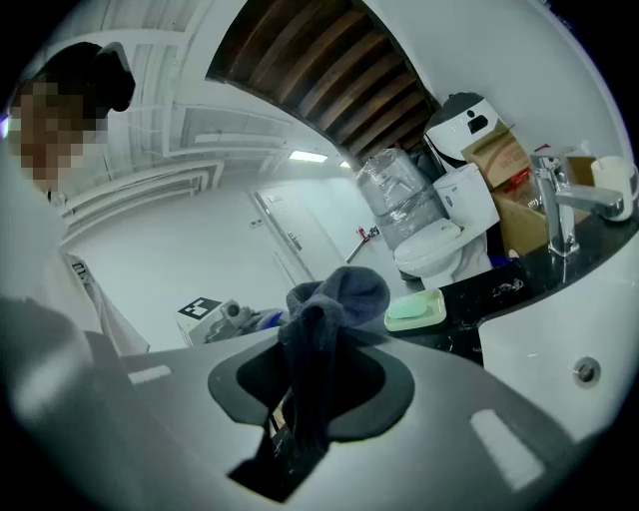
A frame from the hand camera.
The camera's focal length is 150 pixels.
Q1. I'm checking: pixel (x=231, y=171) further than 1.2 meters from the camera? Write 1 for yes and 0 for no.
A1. 1

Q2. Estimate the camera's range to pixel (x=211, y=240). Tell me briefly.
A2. Looks like 1.57 meters.

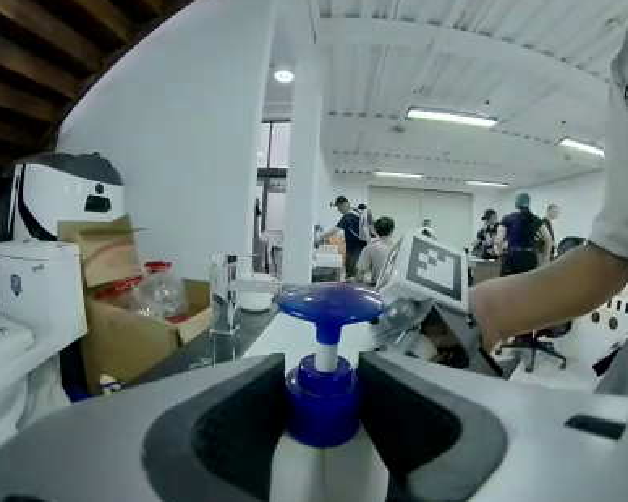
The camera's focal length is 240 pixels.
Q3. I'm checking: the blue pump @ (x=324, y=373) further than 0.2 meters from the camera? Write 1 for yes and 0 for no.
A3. 0

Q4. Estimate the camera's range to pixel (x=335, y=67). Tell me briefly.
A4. Looks like 2.29 meters.

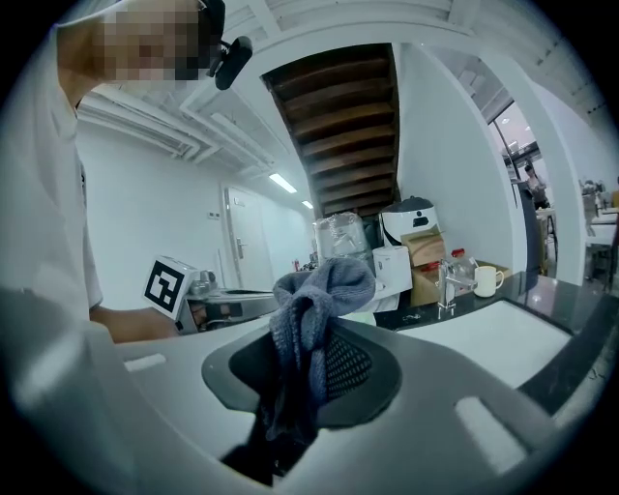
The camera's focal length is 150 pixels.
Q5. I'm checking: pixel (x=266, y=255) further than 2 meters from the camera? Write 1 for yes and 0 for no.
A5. 1

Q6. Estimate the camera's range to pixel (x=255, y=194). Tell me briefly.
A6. Looks like 2.90 meters.

